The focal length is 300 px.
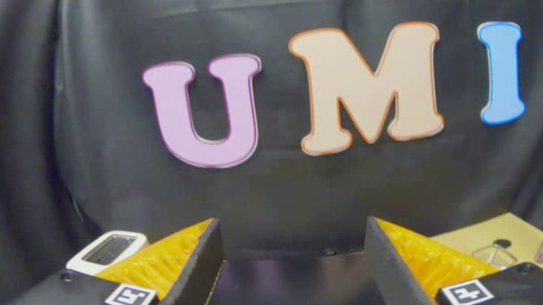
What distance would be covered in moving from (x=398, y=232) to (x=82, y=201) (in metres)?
0.942

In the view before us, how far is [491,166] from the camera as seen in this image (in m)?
0.651

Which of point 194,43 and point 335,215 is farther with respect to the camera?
point 335,215

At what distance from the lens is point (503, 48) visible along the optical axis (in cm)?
54.2

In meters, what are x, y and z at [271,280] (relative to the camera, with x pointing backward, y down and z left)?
(-0.573, 0.311, 0.006)

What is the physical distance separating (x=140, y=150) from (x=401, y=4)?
29.10 inches

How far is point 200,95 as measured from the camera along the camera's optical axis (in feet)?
2.114

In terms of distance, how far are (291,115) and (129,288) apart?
1.927ft

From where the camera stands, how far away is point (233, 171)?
0.694 m

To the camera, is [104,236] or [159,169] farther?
[159,169]

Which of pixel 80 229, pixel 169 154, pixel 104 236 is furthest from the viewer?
pixel 80 229

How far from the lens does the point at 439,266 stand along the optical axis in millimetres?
91

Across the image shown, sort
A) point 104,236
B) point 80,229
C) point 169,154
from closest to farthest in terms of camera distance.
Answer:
1. point 104,236
2. point 169,154
3. point 80,229

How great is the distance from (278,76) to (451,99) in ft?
1.363

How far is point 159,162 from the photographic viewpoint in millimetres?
705

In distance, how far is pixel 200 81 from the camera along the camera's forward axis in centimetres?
63.4

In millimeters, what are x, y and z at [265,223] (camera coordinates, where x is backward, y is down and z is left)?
(-734, 206, 18)

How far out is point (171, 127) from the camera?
0.672 m

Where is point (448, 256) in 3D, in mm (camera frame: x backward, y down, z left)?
(-96, 51, -67)

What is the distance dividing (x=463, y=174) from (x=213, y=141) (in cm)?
63.9

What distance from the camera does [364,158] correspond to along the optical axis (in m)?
0.661

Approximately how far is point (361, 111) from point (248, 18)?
1.122ft
